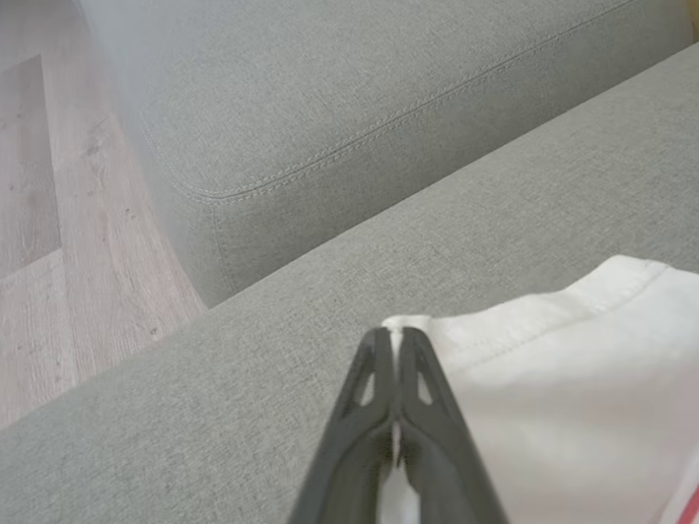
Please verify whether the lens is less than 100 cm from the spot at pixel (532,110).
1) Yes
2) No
1)
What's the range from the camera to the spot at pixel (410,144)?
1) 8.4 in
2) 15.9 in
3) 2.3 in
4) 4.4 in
2)
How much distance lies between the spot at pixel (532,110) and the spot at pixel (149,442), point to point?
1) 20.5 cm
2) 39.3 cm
2)
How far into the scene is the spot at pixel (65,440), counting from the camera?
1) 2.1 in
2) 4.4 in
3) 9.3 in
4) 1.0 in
3)
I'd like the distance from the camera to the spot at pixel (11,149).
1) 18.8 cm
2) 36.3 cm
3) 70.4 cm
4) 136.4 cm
4)
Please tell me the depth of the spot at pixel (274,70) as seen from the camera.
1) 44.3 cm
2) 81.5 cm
1)
